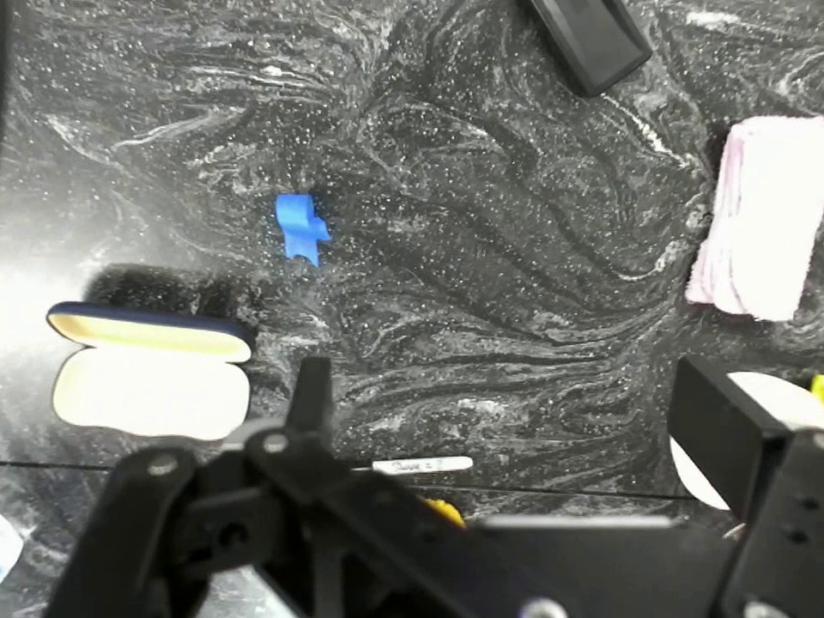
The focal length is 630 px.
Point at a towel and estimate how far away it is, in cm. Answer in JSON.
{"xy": [767, 215], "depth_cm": 44.8}
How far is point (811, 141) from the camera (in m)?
0.43
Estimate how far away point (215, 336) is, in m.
0.47
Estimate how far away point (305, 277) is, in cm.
49.9
